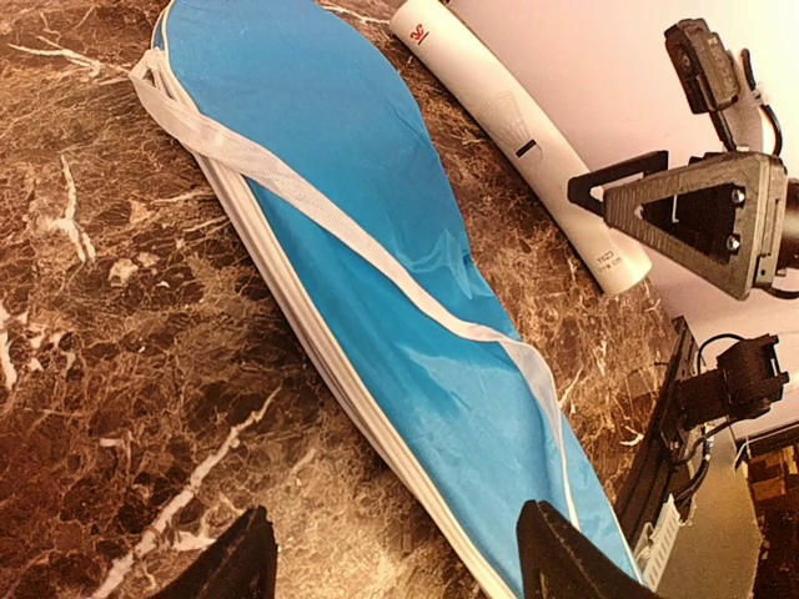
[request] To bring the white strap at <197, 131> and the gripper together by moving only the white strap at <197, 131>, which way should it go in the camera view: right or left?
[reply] right
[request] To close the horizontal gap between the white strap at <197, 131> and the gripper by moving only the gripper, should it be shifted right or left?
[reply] left
